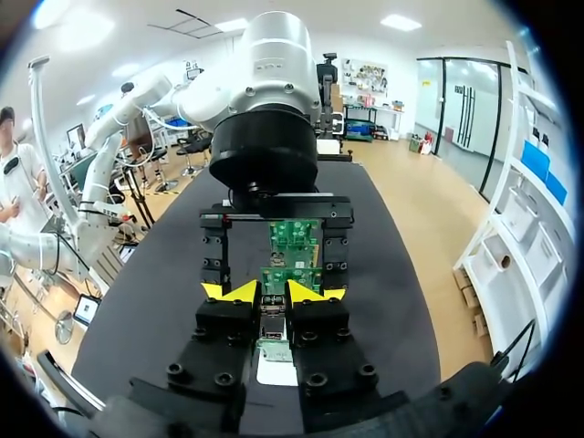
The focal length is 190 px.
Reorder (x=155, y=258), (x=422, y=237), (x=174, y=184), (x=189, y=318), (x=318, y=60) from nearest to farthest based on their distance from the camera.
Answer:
(x=189, y=318)
(x=155, y=258)
(x=422, y=237)
(x=174, y=184)
(x=318, y=60)

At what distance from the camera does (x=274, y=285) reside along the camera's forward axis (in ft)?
0.605

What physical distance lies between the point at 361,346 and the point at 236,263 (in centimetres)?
28.4

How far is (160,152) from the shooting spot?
7.177ft

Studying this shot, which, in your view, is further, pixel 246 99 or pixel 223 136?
pixel 246 99

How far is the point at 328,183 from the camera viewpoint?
24.36 inches

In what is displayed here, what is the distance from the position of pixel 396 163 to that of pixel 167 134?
16.726 feet

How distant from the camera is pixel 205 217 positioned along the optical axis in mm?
168

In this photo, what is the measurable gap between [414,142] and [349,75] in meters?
1.895

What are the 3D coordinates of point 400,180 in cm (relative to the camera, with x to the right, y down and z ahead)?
(152.4, -41.6, 208.7)

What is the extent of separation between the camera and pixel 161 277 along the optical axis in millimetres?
345

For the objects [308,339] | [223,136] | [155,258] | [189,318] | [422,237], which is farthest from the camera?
[422,237]

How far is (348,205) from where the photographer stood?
0.491 feet

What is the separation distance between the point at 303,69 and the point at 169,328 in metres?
0.422

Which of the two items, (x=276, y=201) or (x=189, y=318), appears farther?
(x=189, y=318)

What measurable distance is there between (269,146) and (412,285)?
1.225 ft

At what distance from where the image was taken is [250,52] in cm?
14.4

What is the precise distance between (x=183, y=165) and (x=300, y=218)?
353.0 centimetres

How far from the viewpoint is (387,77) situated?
286.7cm

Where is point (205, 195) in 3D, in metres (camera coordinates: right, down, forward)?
(-0.248, -0.057, 0.610)

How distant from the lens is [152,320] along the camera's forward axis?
261 millimetres

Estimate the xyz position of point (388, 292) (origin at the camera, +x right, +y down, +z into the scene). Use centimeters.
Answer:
(19.8, 14.6, 29.1)
